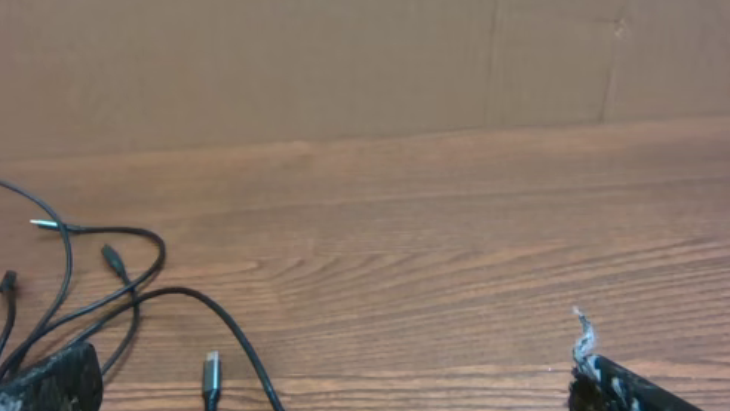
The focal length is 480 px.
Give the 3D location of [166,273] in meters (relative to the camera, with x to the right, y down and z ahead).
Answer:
(-0.166, 0.057, 0.396)

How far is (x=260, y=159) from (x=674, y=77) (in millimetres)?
513

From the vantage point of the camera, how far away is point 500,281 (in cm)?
36.9

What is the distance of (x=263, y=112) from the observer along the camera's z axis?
1.972 ft

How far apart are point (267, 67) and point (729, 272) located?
0.49 metres

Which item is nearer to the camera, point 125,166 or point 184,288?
point 184,288

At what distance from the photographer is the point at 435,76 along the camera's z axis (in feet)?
1.93

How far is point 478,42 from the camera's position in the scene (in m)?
0.57

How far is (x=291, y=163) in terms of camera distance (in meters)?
0.57

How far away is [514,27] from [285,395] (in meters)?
0.48

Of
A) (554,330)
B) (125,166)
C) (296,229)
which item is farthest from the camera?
(125,166)

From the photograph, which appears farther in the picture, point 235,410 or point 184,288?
point 184,288

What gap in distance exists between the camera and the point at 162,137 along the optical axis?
24.14 inches

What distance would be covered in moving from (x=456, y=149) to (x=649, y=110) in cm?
25.9

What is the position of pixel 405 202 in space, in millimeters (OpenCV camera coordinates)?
(39, -3, 475)

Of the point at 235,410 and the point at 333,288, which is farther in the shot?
the point at 333,288

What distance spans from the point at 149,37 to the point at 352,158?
278mm

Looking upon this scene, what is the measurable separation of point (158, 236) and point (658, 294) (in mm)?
409

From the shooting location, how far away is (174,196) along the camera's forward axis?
51.2 centimetres

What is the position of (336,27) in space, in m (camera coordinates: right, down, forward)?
(-0.034, -0.206, 0.556)

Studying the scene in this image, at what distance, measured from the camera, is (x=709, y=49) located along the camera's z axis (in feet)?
1.92

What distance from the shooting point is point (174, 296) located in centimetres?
37.1

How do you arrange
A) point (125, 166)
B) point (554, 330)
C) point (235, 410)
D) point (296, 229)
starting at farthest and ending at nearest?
point (125, 166) → point (296, 229) → point (554, 330) → point (235, 410)
